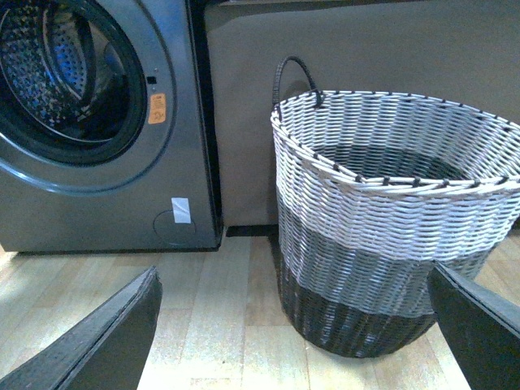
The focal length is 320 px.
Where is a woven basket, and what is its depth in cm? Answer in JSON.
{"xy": [366, 227], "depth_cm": 43.9}
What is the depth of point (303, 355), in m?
0.651
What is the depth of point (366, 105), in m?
0.680
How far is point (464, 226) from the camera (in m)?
0.415
